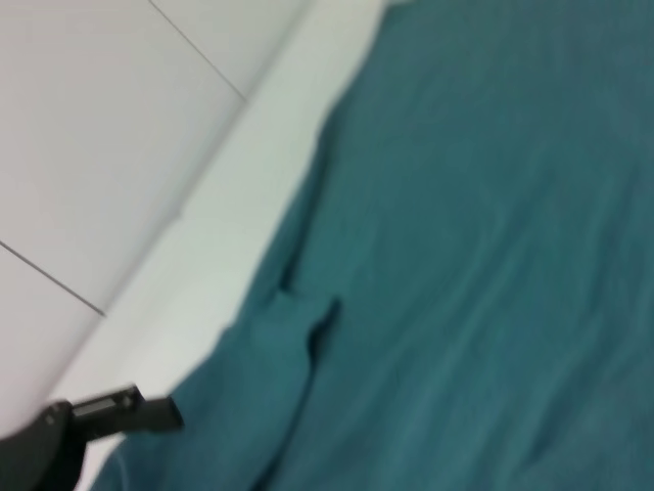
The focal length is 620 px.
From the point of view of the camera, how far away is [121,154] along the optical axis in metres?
0.835

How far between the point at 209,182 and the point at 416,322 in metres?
0.532

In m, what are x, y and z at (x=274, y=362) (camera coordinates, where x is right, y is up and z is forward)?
(-0.042, -0.082, 0.446)

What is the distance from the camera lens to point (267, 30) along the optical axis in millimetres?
988

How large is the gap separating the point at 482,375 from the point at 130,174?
65.3 centimetres

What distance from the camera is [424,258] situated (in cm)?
41.4

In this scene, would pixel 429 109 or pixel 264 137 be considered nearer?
pixel 429 109

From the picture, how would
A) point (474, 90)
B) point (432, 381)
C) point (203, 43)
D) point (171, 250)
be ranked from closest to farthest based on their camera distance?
point (432, 381)
point (474, 90)
point (171, 250)
point (203, 43)

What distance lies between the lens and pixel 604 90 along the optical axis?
39.5cm

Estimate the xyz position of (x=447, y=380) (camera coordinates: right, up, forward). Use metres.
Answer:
(0.061, -0.071, 0.333)

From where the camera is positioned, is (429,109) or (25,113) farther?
(25,113)

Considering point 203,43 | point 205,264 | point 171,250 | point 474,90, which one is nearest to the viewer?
point 474,90

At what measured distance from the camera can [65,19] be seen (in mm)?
789

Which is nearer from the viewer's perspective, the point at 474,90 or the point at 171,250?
the point at 474,90

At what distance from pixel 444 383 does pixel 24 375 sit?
2.008 ft

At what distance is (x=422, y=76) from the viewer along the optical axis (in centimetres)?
58.7

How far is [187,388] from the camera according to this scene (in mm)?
478

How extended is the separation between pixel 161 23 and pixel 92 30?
3.96 inches

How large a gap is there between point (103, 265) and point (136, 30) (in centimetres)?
32.2

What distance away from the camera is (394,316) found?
1.299ft

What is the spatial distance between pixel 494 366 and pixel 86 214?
641 millimetres

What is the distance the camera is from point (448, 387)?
0.329 metres

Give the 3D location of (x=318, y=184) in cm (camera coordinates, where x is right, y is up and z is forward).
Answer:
(-1.4, 6.1, 59.1)
